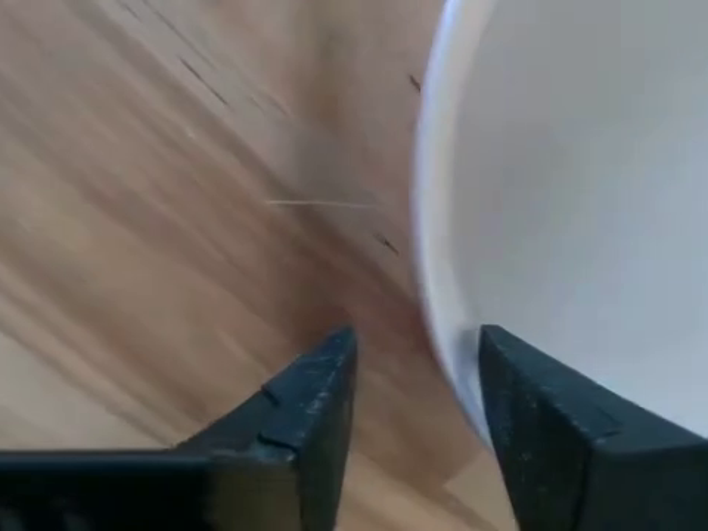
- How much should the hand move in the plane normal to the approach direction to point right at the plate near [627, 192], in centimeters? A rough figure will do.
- Right by 5 cm, up by 3 cm
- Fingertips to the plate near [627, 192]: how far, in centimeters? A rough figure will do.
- About 6 cm
